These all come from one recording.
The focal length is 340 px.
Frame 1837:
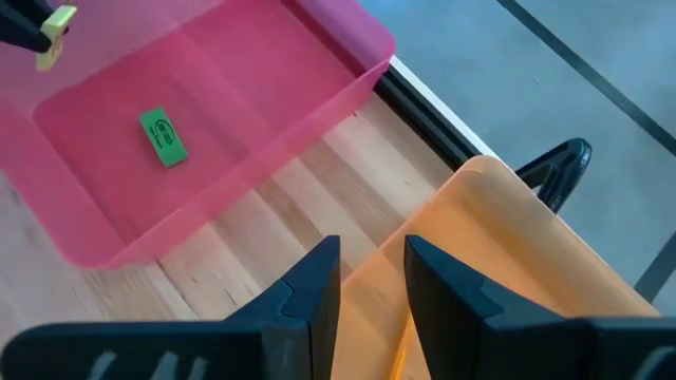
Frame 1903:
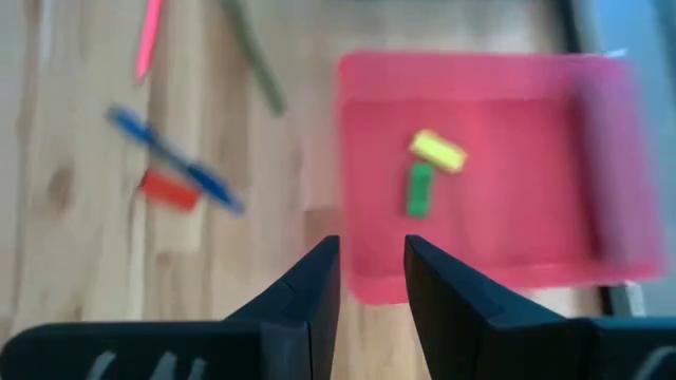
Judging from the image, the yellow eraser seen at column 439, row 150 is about 5.6 centimeters long.
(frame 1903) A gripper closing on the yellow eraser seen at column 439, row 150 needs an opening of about 2.5 centimeters.
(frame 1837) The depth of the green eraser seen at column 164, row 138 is 27.3 centimeters.
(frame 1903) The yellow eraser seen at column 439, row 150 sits 31.8 centimeters from the camera.
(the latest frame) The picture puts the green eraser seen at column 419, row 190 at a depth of 31.1 centimeters.
